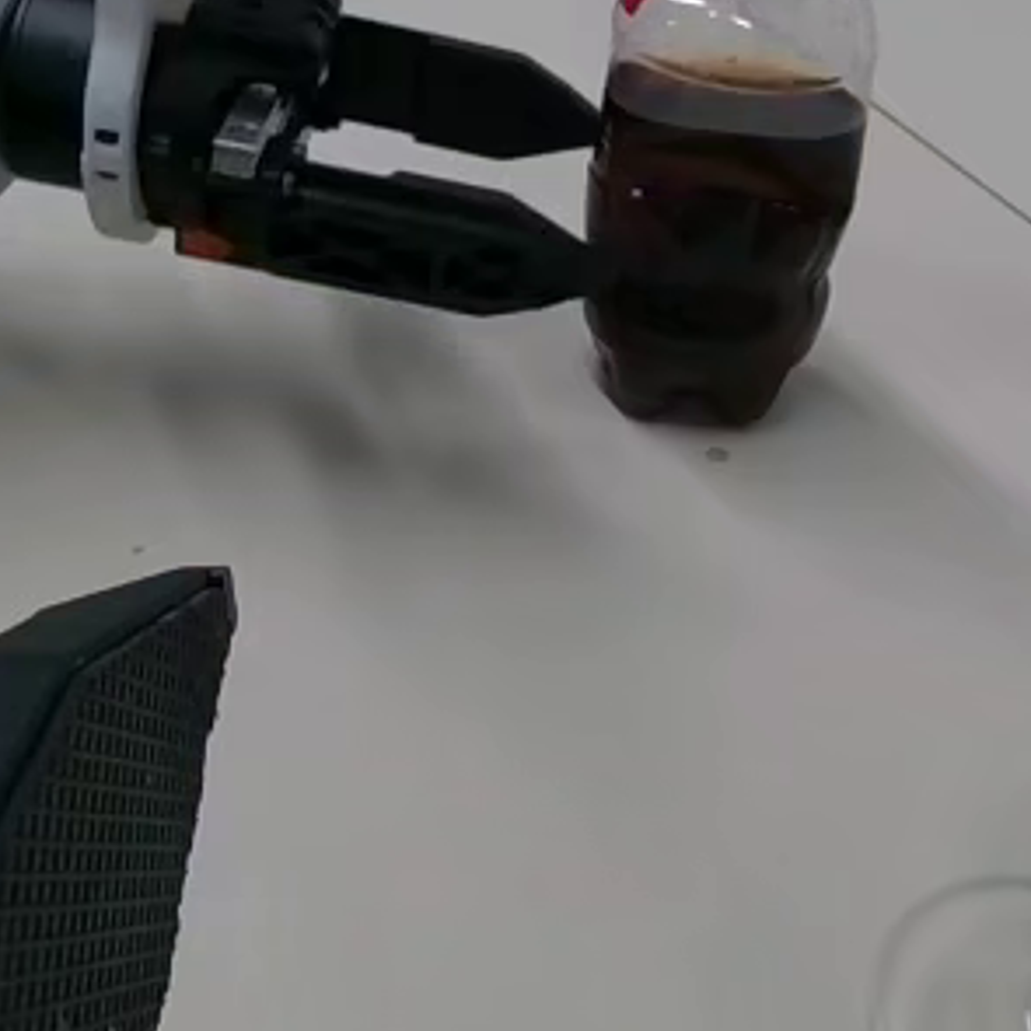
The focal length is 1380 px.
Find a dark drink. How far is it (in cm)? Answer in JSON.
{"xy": [721, 190], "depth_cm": 33.0}
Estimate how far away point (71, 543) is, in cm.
31.8
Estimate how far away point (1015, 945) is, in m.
0.248
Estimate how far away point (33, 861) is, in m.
0.067
